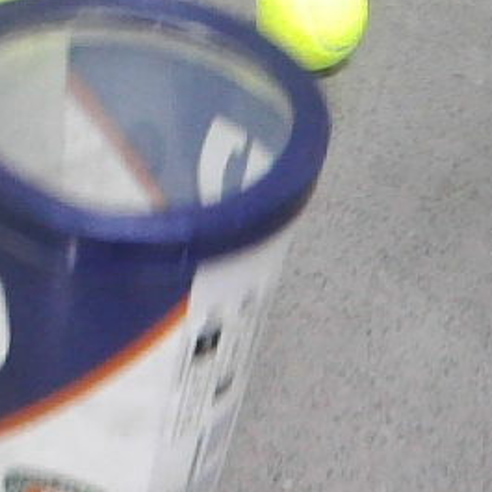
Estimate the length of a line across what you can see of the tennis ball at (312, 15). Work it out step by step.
True size ≈ 6.4 cm
Edges: (257, 15), (366, 15)
Apparent size = 366 − 257 = 109 px
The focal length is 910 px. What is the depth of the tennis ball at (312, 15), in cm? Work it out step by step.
Distance = focal length × true size / apparent size = 910 × 6.4 / 109 = 53.4 cm
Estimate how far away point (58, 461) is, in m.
0.203
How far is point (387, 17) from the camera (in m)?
0.623
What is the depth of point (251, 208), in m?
0.163
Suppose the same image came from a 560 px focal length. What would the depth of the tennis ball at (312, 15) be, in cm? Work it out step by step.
Distance = focal length × true size / apparent size = 560 × 6.4 / 109 = 32.9 cm
